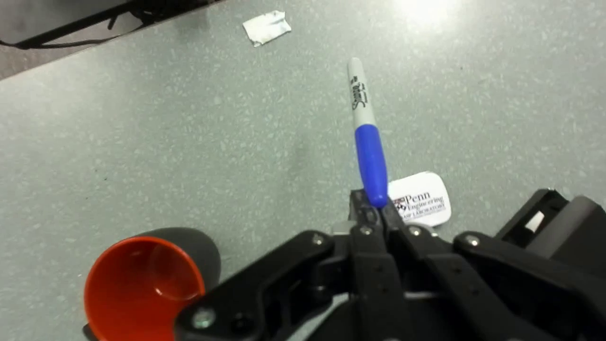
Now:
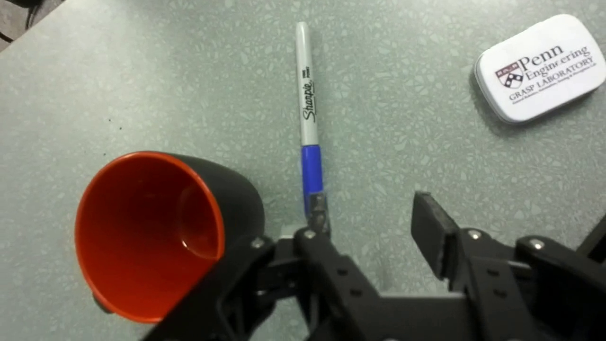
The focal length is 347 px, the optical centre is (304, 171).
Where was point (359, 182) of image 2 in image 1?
hidden
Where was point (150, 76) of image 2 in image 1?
[140, 143]
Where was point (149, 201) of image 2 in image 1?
[135, 255]
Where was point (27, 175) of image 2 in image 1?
[2, 202]
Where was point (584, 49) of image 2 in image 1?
[441, 198]
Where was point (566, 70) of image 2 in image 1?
[429, 208]
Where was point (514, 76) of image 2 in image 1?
[401, 205]
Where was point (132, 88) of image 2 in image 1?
[122, 148]
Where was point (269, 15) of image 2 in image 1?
[247, 119]
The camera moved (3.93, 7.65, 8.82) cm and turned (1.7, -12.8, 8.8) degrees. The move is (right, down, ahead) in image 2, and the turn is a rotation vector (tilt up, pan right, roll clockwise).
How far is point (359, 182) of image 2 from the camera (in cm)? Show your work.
In image 1: hidden, so can't triangulate
Depth ~ 23.5 cm
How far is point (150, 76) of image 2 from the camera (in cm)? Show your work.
In image 1: (140, 143)
Lens distortion: small
With the camera's turn undone = (140, 143) rotated by (-1.7, 12.8, -8.8) degrees = (226, 173)
Parallax in y = 173 - 76 = 97 px
Pixels from centre = 173 - 171 = 2 px
Depth = (focal length * move down - pixels from centre * move ahead) / parallax = (347 * 7.65 - 2 * 8.82) / 97 = (2654.55 - 17.64) / 97 = 2636.91 / 97 = 27.2 cm
